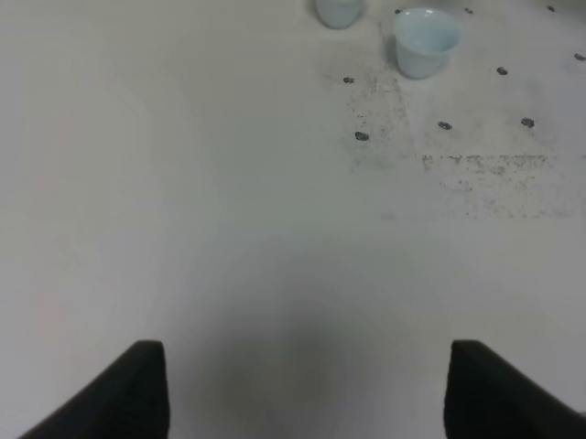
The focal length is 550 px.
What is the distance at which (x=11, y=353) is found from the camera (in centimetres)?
32.5

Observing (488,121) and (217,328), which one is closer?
(217,328)

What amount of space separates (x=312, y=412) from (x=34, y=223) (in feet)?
0.727

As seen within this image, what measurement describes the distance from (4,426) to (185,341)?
0.342ft

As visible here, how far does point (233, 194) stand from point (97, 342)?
0.444ft

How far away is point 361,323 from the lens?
350 millimetres

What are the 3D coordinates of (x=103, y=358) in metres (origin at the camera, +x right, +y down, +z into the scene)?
(-0.114, 0.079, 0.326)

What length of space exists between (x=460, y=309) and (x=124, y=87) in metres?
0.309

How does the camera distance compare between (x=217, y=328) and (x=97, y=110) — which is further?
(x=97, y=110)

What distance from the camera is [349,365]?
33.4 centimetres

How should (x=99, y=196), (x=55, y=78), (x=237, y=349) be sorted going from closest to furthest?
(x=237, y=349) → (x=99, y=196) → (x=55, y=78)

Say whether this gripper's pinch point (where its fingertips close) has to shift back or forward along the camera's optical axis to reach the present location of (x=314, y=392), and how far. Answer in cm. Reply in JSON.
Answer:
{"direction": "forward", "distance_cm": 20.0}

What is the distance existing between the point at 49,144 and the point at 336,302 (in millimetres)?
242

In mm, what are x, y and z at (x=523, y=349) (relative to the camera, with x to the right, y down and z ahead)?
(140, 79, 347)

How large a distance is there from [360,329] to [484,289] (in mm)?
91

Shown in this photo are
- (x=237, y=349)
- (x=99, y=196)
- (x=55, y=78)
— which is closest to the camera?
(x=237, y=349)

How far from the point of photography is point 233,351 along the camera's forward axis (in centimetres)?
33.4

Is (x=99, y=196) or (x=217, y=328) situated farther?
(x=99, y=196)

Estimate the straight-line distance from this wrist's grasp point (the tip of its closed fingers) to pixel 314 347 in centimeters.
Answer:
22.1

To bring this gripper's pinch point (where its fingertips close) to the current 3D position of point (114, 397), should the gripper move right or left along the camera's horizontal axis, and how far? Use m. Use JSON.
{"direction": "left", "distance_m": 0.034}

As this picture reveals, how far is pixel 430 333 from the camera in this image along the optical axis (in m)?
0.349

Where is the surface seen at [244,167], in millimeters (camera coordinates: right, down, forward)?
(-40, -41, 415)

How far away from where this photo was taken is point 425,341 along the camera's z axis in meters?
0.344

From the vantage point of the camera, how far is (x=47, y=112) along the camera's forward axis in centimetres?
43.1

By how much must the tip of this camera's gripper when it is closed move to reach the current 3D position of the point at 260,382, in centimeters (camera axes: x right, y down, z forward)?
(-2.5, 6.3, 20.2)

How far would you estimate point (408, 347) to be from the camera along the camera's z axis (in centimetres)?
34.3

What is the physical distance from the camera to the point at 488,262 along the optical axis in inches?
15.08
